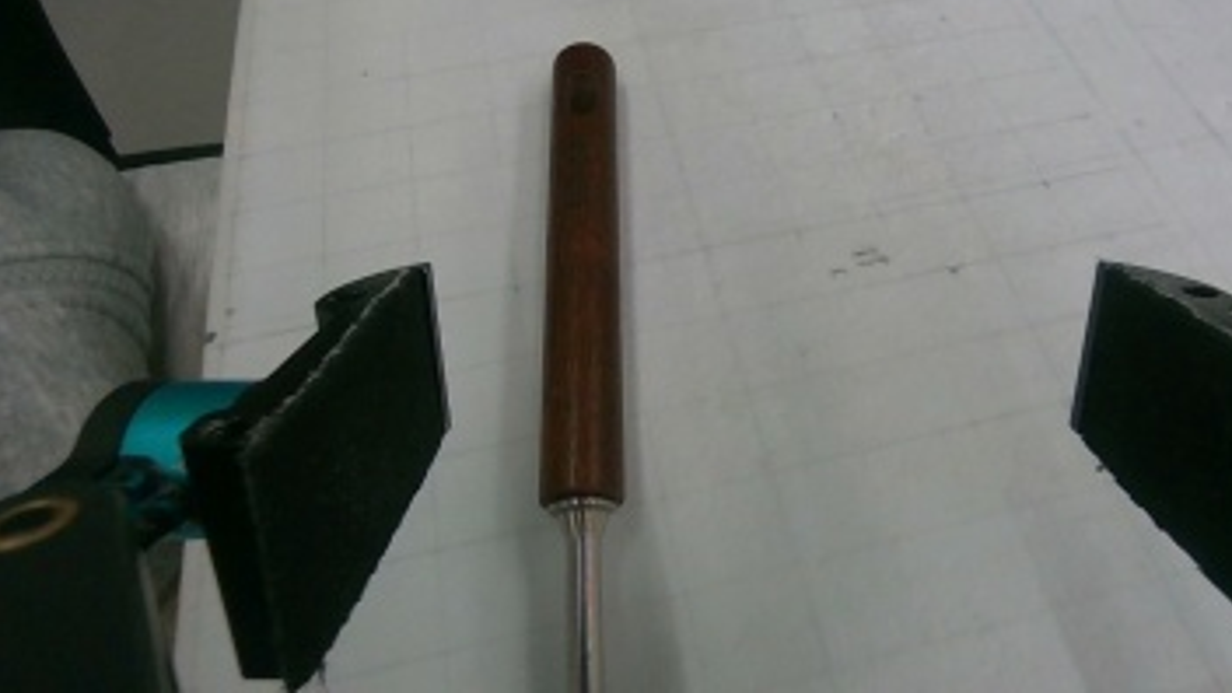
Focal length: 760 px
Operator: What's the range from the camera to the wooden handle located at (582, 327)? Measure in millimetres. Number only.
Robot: 168
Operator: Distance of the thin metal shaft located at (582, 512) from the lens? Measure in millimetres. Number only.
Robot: 148
